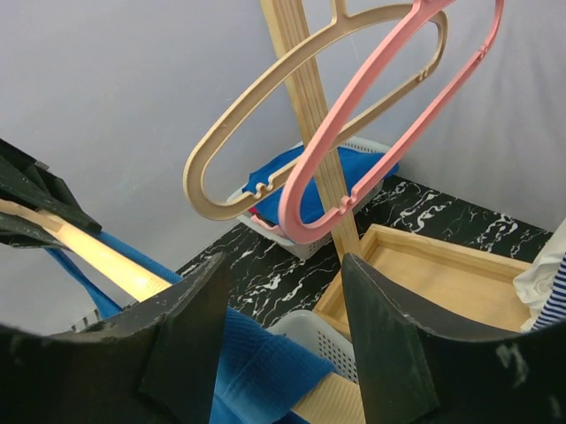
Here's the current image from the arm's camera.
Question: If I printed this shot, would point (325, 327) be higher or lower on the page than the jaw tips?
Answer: Lower

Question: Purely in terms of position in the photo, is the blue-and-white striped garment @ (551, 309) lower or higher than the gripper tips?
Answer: Lower

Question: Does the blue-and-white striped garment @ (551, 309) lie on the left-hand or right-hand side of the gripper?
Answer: Right

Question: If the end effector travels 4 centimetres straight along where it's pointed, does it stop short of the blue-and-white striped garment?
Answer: Yes

